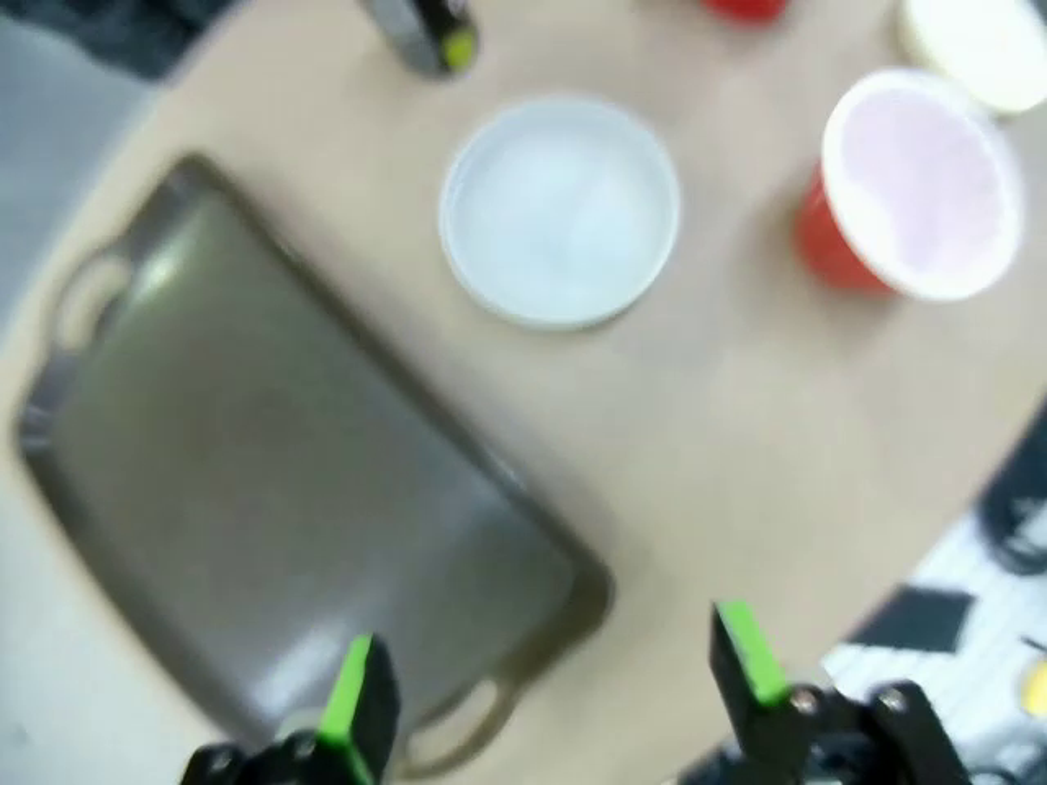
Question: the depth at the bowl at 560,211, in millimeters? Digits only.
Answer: 292

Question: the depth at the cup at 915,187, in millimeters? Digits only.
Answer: 205

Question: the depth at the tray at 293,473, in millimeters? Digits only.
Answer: 317

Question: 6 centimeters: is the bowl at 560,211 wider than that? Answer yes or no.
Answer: yes

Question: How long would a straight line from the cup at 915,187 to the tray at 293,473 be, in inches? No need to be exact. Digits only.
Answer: 14

